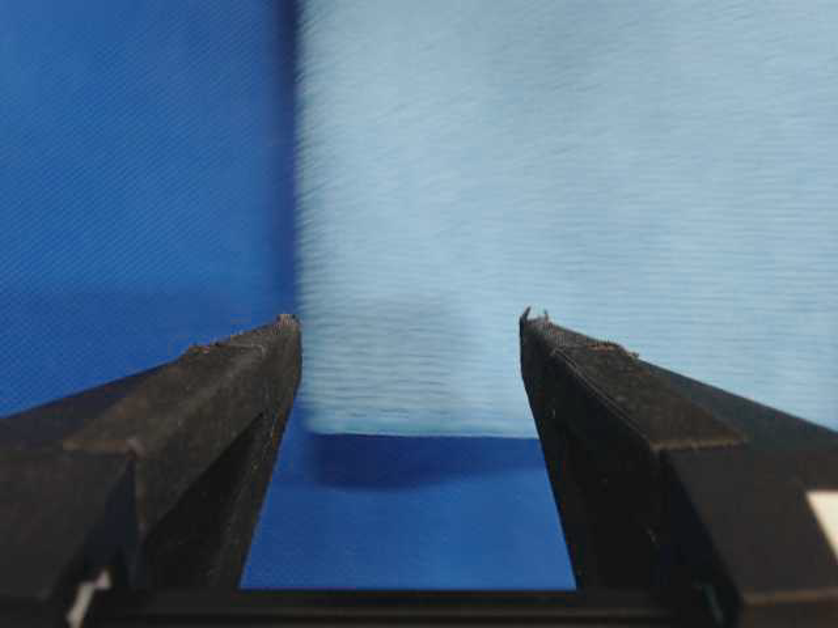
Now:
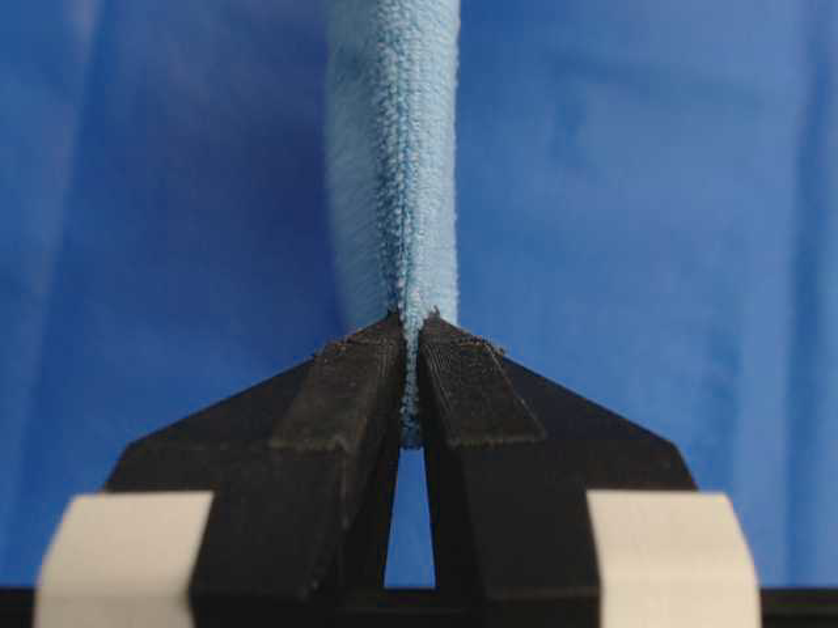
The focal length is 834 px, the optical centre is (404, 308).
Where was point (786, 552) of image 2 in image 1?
out of view
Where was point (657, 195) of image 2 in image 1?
out of view
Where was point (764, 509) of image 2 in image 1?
out of view
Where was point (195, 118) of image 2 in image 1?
out of view
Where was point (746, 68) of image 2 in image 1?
out of view
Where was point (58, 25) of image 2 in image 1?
out of view
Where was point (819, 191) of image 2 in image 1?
out of view
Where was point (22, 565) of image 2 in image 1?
out of view
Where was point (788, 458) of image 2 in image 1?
out of view
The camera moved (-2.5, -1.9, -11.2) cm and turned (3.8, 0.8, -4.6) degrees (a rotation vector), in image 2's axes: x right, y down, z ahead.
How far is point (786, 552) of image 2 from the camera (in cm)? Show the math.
In image 1: out of view, so can't triangulate
Estimated depth: about 28.2 cm
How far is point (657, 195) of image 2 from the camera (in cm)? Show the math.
In image 1: out of view, so can't triangulate
Estimated depth: about 30.7 cm
